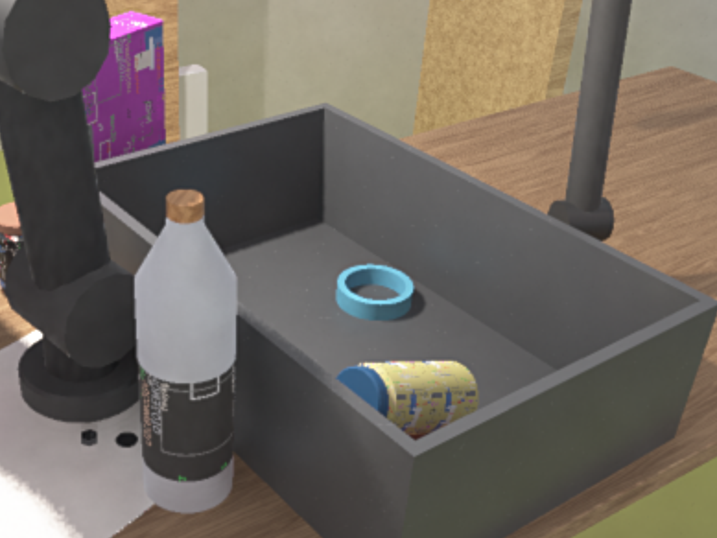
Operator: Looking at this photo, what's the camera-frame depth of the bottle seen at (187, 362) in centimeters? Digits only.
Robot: 84.0
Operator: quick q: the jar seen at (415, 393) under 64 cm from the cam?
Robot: No.
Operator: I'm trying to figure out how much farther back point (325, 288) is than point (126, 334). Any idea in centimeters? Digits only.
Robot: 27.9
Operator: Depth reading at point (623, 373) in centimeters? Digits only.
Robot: 94.9
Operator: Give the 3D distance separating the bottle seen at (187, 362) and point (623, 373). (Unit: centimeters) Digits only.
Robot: 40.0
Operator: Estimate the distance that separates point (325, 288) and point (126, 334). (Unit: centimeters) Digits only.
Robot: 34.4
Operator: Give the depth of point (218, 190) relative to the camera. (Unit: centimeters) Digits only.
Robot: 131.1
